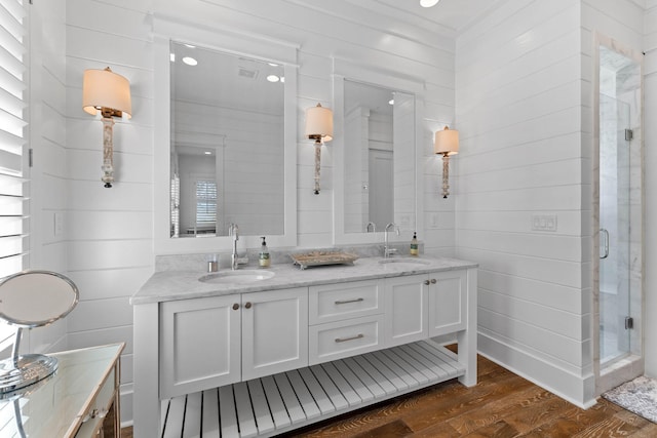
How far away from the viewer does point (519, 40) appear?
7.30ft

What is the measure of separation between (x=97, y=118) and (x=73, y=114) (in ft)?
0.36

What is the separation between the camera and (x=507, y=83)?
2.32 m

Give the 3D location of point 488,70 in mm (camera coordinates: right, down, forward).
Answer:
(1364, -1272, 2480)

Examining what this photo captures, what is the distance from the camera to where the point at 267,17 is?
205 cm

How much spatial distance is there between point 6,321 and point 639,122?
11.5 feet

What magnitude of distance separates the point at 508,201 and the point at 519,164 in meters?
0.29

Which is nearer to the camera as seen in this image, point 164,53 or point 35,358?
point 35,358

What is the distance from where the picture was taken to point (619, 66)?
2105 mm

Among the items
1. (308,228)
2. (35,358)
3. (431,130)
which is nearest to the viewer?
(35,358)

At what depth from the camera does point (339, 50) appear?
229cm

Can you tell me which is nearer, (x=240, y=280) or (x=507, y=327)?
(x=240, y=280)

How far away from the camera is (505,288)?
7.67 feet

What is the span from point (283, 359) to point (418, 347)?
1.33 meters

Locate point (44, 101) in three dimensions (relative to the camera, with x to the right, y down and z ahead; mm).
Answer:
(-1367, -568, 1397)

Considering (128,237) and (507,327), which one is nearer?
(128,237)

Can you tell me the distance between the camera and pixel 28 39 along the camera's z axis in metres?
1.25

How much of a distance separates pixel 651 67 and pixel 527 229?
1.45 metres

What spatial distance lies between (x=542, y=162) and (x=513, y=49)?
3.12 ft

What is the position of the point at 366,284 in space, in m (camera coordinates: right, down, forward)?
(0.23, 0.39, 1.73)

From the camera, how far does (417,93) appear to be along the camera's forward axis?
8.50 ft

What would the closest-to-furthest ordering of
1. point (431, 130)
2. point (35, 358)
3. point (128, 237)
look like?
point (35, 358), point (128, 237), point (431, 130)

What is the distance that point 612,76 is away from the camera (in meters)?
2.11
